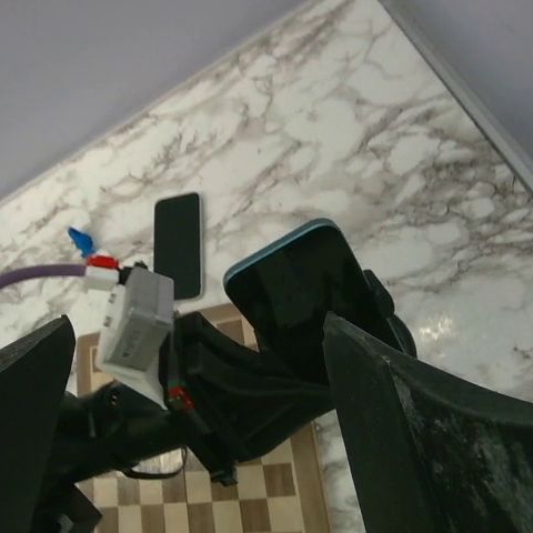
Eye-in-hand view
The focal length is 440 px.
[request] in the picture, is the chessboard at (277, 496) down or up relative to the phone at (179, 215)?
[reply] down
[request] If you use the chessboard at (277, 496) as a reference, is the phone on the left or the right in the photo?
[reply] left
